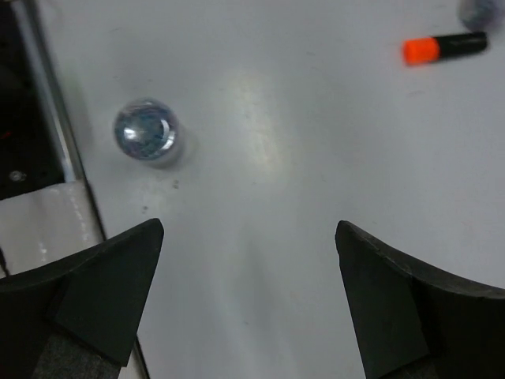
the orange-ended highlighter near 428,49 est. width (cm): 2.4
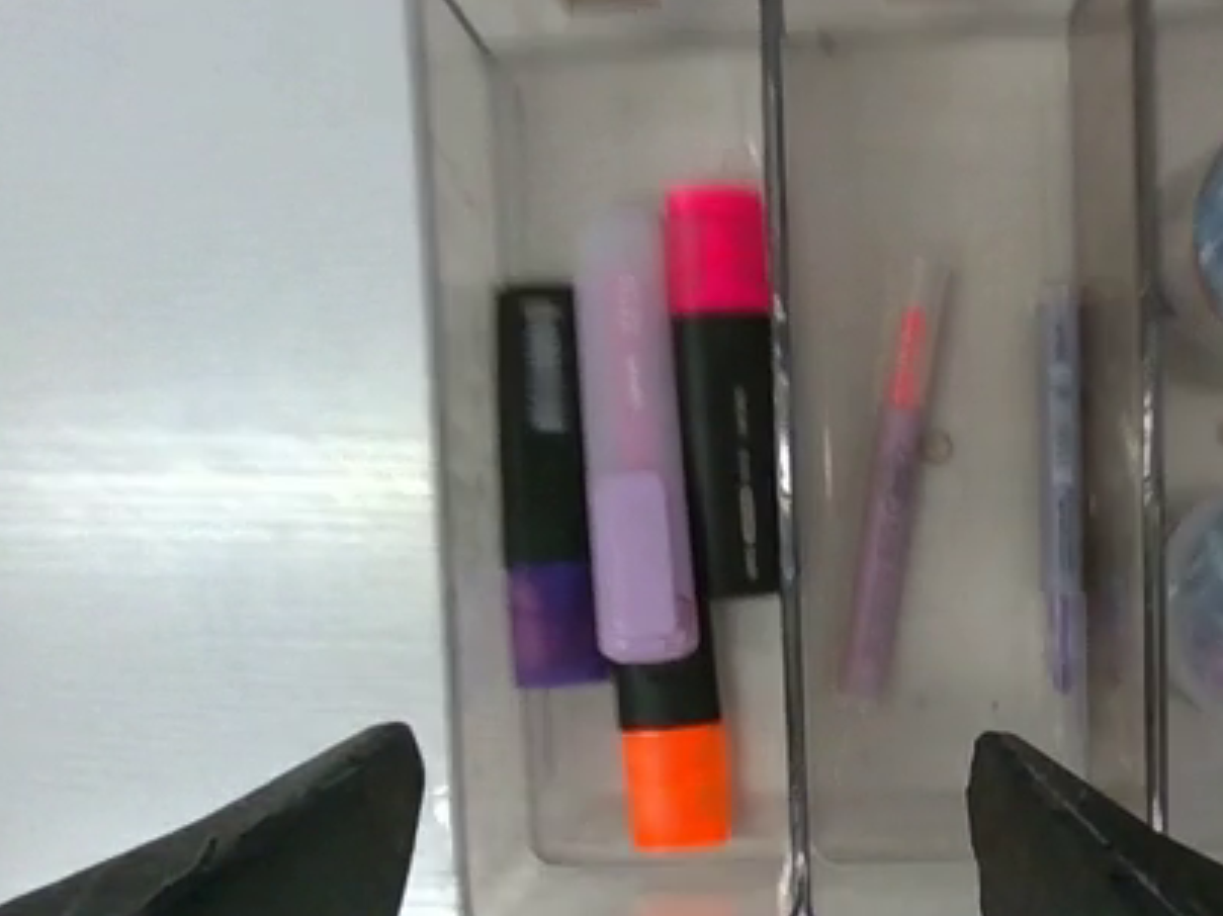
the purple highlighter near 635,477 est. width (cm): 2.4
